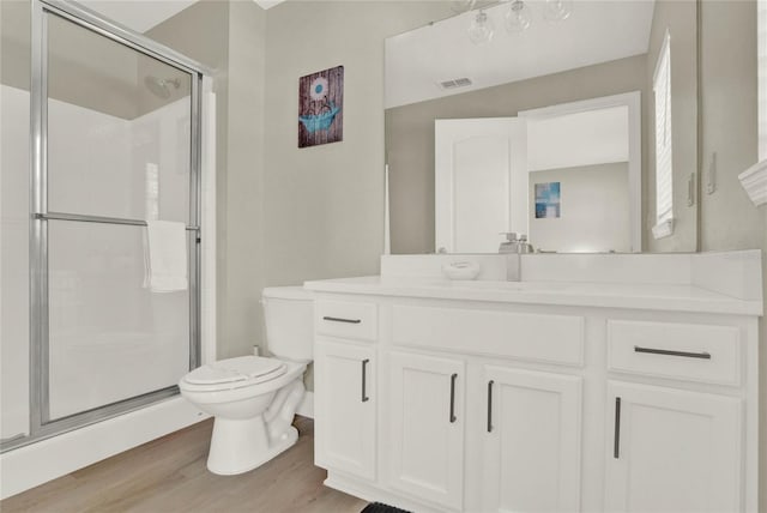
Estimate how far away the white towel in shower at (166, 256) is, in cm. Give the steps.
Endpoints: (166, 220), (166, 293)
Actual size: about 39.4 cm
Apparent size = 293 - 220 = 73 px
Focal length: about 400 px
Distance = focal length * actual size / apparent size = 400 * 39.4 / 73 = 215.9 cm
